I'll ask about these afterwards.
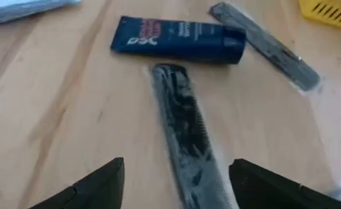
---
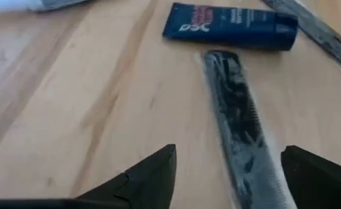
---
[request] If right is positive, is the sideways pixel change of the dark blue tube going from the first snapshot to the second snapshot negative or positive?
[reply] positive
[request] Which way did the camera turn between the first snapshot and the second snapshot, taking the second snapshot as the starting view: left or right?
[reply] right
